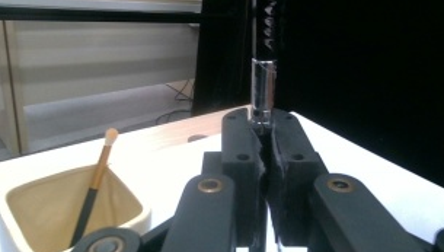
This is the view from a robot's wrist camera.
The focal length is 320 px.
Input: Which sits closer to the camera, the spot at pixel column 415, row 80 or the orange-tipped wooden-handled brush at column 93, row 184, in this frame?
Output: Pretty sure it's the orange-tipped wooden-handled brush at column 93, row 184.
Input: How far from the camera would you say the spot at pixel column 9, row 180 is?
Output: I'd estimate 40 centimetres.
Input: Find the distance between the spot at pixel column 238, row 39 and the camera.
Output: Approximately 150 centimetres.
